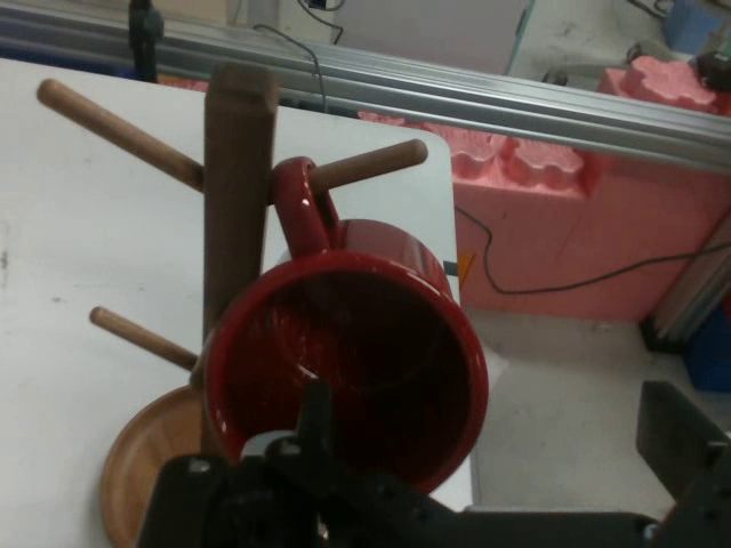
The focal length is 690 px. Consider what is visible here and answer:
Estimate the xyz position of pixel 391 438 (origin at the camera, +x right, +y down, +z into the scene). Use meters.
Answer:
(0.010, 0.069, 0.287)

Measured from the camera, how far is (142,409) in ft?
1.616

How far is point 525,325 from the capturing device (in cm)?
140.3

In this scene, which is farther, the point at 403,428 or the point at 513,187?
the point at 513,187

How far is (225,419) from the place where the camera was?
0.243 meters

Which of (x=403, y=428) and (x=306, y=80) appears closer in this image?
(x=403, y=428)

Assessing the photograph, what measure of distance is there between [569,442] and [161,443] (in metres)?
0.944

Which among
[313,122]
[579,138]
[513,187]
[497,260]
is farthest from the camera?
[497,260]

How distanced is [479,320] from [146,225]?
0.896m

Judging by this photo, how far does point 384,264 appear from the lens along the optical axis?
23.0cm

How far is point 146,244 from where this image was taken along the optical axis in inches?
23.49

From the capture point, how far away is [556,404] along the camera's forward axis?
1.292 m

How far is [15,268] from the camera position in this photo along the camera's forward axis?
1.826 ft

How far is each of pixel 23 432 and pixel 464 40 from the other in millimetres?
912

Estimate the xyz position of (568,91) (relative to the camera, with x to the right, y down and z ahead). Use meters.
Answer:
(0.297, -0.267, 1.022)

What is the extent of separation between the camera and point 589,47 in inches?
90.62

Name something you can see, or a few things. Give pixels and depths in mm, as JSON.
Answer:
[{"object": "red mug", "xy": [377, 364], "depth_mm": 315}, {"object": "wooden mug tree", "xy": [239, 170], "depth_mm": 234}]

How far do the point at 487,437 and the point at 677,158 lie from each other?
56.0 cm
